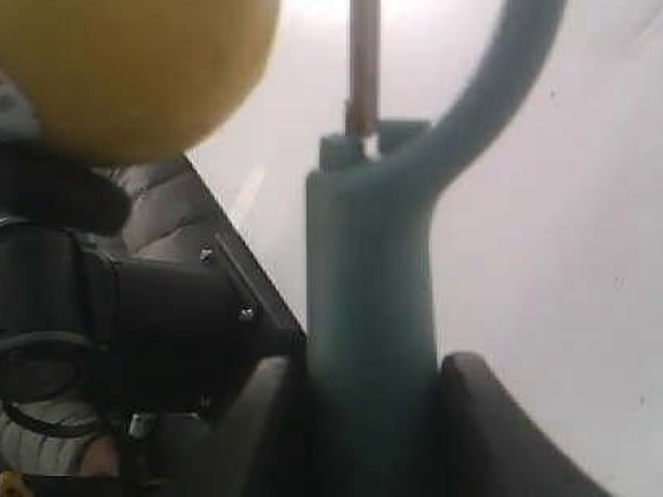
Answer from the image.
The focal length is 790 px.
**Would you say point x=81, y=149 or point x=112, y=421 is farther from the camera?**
Point x=112, y=421.

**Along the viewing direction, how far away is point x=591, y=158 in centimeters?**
33.1 cm.

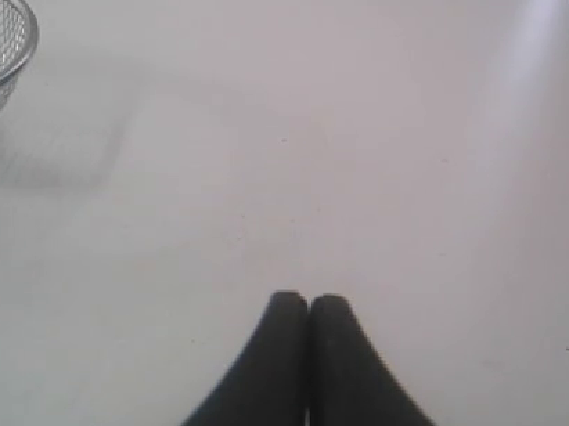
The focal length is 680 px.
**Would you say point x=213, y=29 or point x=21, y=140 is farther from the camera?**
Point x=213, y=29.

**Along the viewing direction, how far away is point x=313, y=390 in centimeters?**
10.7 cm.

